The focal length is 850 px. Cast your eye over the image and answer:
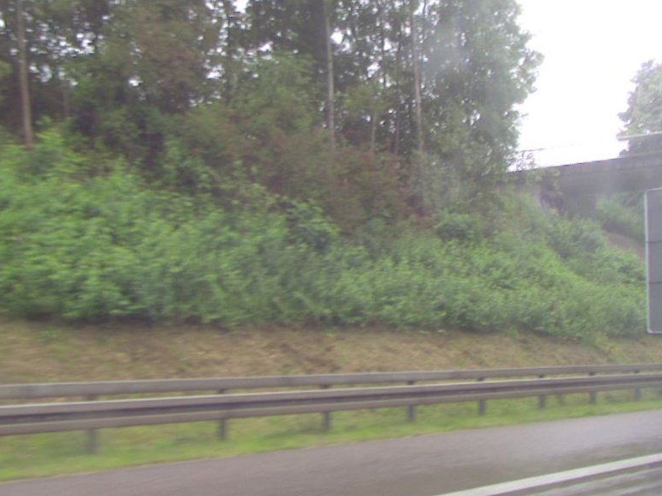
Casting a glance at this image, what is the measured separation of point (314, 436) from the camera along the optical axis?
38.3 feet

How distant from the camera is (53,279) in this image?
14661 millimetres

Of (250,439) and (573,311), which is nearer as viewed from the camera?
(250,439)

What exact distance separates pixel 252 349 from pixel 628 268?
23540 millimetres

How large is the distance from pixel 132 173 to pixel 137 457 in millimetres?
12710

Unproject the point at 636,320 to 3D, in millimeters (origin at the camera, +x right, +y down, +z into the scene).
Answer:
(10217, 2392, 29660)

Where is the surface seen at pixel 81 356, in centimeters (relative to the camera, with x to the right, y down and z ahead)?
(-423, 176, 1403)

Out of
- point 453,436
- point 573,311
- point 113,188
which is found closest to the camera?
point 453,436

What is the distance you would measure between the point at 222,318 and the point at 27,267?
4.25 metres

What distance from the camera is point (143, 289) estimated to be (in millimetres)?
15425

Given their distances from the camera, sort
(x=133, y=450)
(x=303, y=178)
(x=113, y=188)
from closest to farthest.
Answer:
(x=133, y=450), (x=113, y=188), (x=303, y=178)

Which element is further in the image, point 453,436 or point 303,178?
point 303,178

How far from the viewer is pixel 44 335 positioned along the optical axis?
1399 centimetres

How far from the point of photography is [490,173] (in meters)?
40.3

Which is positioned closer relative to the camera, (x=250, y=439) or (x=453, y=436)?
(x=250, y=439)

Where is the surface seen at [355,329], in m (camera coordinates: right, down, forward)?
(0.56, 1.84, 19.71)

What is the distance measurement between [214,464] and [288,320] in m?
9.14

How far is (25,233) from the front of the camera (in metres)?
13.9

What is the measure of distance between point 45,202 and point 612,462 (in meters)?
11.7

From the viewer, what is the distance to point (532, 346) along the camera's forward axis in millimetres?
23958

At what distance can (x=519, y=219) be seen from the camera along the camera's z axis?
34928 millimetres

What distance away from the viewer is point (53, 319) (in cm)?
1444

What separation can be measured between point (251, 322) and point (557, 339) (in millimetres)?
11567
